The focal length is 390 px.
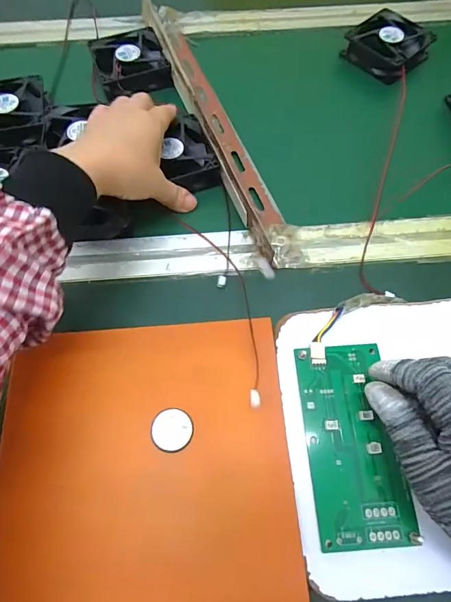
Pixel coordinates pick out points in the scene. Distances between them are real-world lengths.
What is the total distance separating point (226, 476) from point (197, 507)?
27 millimetres

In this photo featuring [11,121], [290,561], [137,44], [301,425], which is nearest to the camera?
[290,561]

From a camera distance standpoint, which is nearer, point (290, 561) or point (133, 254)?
point (290, 561)

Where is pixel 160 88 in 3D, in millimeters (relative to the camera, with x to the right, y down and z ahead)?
(-75, -246, 455)

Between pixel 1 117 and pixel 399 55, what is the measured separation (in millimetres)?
441

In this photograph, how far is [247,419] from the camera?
0.921 ft

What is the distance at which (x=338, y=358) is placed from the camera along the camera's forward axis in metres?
0.30

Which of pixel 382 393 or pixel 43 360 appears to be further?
pixel 43 360

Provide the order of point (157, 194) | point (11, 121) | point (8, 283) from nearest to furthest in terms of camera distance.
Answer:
point (8, 283)
point (157, 194)
point (11, 121)

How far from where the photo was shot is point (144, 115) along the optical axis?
338 millimetres

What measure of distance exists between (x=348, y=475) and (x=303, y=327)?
4.34 inches

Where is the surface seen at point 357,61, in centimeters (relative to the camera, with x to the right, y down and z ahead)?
(15.9, -28.9, 47.3)

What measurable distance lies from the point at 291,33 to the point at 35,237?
0.44 metres

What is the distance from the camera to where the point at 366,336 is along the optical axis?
308mm

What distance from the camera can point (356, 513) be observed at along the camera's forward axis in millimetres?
260

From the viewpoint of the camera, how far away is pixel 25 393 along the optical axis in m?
0.28

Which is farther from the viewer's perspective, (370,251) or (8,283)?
(370,251)

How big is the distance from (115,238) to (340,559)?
0.31 metres

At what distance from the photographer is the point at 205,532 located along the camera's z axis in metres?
0.26

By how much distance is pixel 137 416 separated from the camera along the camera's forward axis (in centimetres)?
27.8

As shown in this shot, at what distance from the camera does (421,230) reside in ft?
1.22

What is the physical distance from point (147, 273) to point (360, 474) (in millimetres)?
234

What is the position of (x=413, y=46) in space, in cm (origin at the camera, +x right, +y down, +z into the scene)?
(22.8, -30.8, 47.4)
